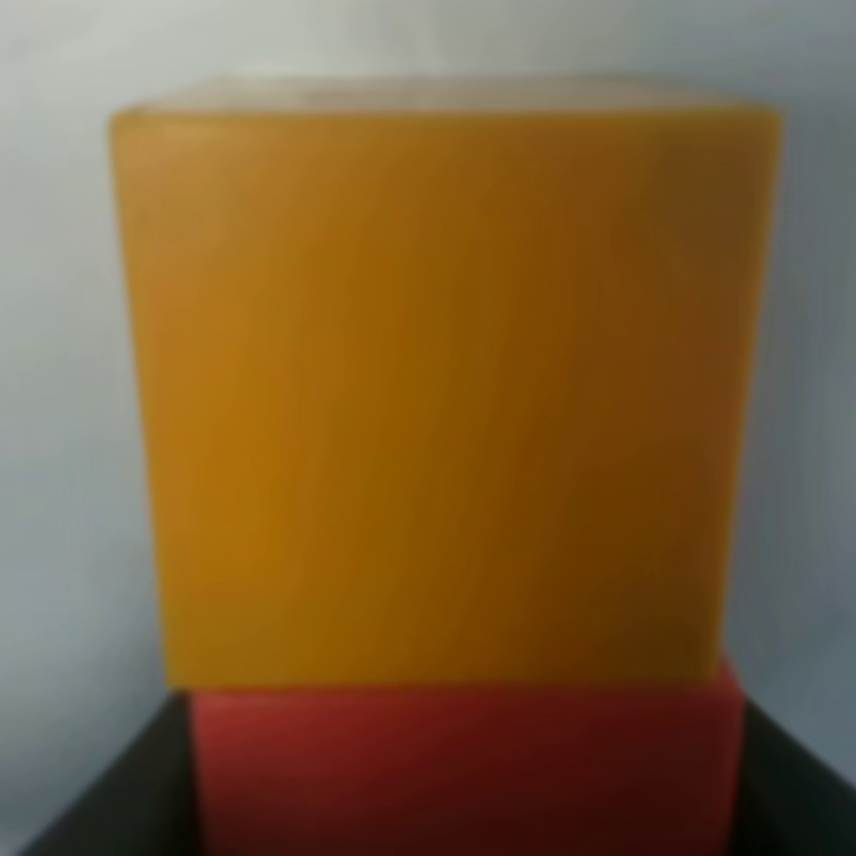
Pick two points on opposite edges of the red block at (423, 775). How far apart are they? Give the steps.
Physical size: about 4.8 cm
Edges: (201, 785), (737, 761)
Size in the image = sqrt((737 - 201)^2 + (785 - 761)^2) = 537 px
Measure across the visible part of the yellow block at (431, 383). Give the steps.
Physical size: about 4.6 cm
Edges: (141, 385), (745, 382)
Size in the image = sqrt((745 - 141)^2 + (385 - 382)^2) = 604 px
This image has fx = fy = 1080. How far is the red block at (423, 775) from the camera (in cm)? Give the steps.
Distance = focal length * physical size / size in the image = 1080 * 4.8 / 537 = 9.7 cm
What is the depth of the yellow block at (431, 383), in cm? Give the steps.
Distance = focal length * physical size / size in the image = 1080 * 4.6 / 604 = 8.2 cm
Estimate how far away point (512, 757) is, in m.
0.097
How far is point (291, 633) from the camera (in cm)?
9.2
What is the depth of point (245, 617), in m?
0.091
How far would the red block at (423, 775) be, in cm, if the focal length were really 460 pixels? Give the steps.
Distance = focal length * physical size / size in the image = 460 * 4.8 / 537 = 4.1 cm
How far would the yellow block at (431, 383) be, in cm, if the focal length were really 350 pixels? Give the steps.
Distance = focal length * physical size / size in the image = 350 * 4.6 / 604 = 2.7 cm
